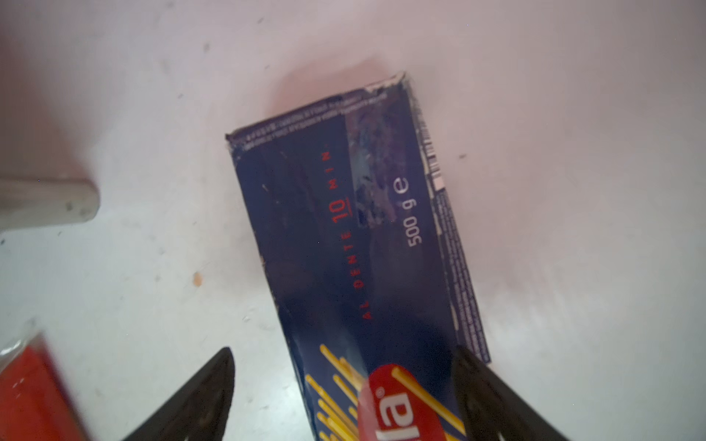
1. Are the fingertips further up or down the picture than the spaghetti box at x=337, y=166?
down
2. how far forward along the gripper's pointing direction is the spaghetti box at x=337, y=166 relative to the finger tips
2.6 cm
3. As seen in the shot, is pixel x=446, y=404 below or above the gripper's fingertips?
below
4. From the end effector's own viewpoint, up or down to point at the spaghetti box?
up
